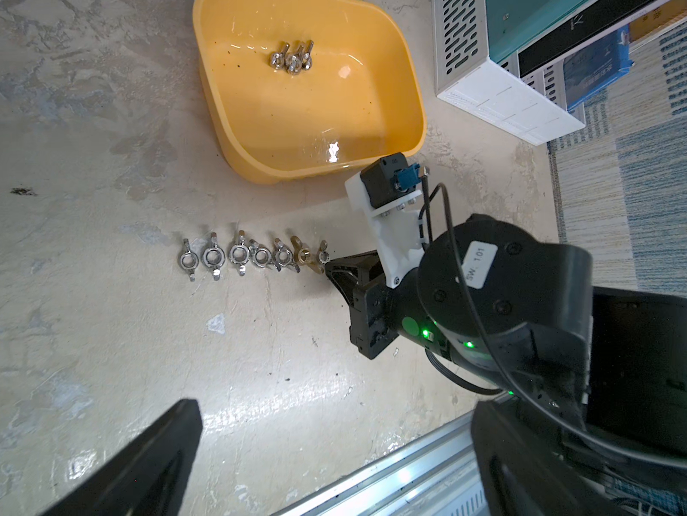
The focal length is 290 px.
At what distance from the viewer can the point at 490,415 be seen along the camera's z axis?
9.3cm

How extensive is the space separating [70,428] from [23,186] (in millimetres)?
169

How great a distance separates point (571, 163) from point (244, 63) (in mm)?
739

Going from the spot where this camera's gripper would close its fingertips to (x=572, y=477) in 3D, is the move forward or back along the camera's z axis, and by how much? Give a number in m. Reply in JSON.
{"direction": "back", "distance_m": 0.029}

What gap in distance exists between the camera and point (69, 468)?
8.19 inches

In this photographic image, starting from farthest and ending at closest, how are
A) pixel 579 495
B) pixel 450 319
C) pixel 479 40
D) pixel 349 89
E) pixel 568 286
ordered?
pixel 479 40, pixel 349 89, pixel 450 319, pixel 568 286, pixel 579 495

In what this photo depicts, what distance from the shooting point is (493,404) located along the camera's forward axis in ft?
0.303

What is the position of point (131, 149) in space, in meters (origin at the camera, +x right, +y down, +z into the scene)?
(-0.183, -0.087, 0.245)

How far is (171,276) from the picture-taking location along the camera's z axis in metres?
0.251

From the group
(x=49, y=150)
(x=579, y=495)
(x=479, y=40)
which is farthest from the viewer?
(x=479, y=40)

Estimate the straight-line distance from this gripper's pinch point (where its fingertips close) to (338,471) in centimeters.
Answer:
28.2

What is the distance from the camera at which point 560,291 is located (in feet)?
0.402

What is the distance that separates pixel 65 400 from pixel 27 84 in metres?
0.223

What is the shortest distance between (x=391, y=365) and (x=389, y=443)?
86 millimetres

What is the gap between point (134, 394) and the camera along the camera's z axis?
0.757 ft

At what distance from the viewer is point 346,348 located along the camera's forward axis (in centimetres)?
33.9

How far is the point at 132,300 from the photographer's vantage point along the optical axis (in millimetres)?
236

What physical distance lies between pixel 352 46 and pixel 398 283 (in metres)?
0.284

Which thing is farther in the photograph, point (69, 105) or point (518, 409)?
point (69, 105)

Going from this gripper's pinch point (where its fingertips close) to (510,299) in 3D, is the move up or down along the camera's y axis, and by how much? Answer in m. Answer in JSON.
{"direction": "up", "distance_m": 0.031}

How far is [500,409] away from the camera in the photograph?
3.56 inches

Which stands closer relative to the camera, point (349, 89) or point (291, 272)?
point (291, 272)

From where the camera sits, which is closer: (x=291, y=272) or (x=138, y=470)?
(x=138, y=470)

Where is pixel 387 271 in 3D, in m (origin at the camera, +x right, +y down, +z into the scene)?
(0.035, 0.010, 0.234)

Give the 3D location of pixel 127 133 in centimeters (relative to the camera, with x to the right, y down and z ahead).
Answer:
(-18.6, -10.0, 24.4)

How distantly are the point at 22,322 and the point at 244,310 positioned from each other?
0.152m

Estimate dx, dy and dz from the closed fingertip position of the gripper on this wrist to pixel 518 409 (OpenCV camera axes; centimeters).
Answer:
(9.1, 2.5, 5.5)
